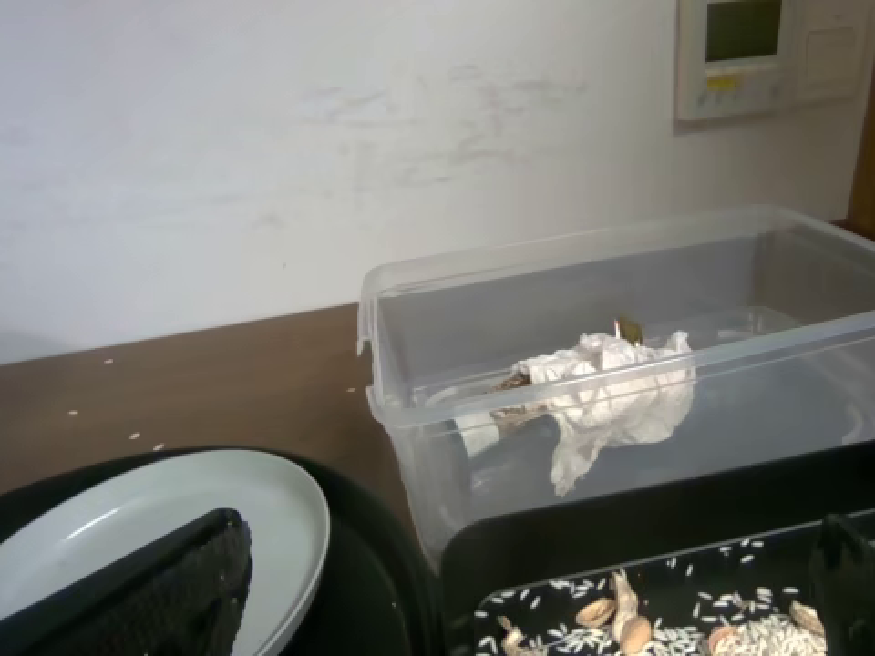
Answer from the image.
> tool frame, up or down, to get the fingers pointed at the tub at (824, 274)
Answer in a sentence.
In gripper coordinates, pointing straight at the tub at (824, 274) requires the gripper to move down.
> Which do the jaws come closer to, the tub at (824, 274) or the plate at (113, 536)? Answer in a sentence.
For the tub at (824, 274) versus the plate at (113, 536), the item nearer the tool tip is the plate.
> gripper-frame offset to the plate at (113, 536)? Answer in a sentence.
The hand-frame displacement from the fingertips to the plate at (113, 536) is 9.3 inches to the left, 7.0 inches down and 7.1 inches forward.
